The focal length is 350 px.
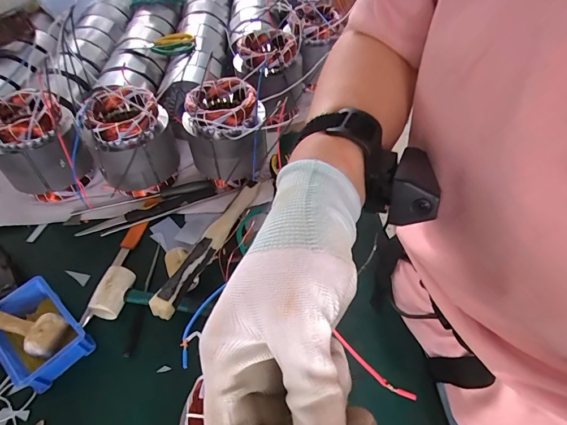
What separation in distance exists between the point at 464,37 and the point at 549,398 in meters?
0.272

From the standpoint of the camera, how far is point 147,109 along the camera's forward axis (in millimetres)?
605

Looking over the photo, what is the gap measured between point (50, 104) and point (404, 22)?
2.031 feet

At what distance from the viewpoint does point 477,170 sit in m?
0.229

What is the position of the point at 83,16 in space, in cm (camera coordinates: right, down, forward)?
(-62.1, -60.7, 107.6)

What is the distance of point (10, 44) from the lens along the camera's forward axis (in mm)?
900

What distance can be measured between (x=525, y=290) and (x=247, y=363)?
17.2cm

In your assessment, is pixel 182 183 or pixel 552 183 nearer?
pixel 552 183

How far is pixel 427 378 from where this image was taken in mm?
515

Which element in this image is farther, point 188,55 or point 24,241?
point 188,55

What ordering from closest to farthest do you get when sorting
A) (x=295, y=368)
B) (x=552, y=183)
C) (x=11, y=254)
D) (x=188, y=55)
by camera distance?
1. (x=295, y=368)
2. (x=552, y=183)
3. (x=11, y=254)
4. (x=188, y=55)

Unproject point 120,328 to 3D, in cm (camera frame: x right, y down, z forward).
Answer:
(-25.7, 18.2, 54.7)

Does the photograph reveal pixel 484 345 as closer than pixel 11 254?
Yes

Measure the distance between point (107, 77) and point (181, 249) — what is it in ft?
1.501

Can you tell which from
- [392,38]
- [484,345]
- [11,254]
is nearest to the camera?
[392,38]

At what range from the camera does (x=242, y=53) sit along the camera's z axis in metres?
0.746

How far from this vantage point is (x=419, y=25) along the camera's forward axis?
25.8 cm

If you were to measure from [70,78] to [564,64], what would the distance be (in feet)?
2.907

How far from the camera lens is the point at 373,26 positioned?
27.8 cm

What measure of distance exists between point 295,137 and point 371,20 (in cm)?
48.6

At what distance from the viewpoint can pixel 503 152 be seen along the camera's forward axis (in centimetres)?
20.8

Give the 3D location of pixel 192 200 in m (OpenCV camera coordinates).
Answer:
(-0.184, -0.024, 0.701)

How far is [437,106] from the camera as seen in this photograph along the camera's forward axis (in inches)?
9.57
